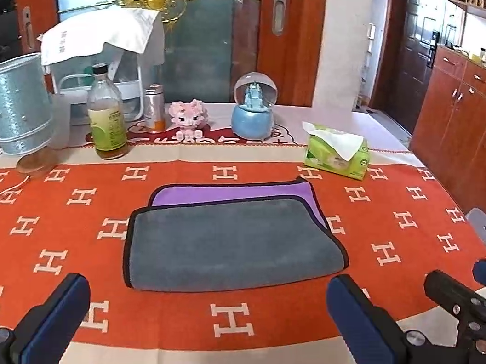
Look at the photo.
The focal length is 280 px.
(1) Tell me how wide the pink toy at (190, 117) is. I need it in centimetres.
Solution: About 8.0 centimetres.
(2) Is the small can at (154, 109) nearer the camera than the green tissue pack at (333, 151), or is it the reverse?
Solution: The nearer one is the green tissue pack.
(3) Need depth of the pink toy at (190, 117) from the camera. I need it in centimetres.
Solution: Looks like 62.0 centimetres.
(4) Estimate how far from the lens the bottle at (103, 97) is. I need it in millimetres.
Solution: That's 497 millimetres.
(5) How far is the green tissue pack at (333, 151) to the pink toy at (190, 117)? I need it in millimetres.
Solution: I'd say 318 millimetres.
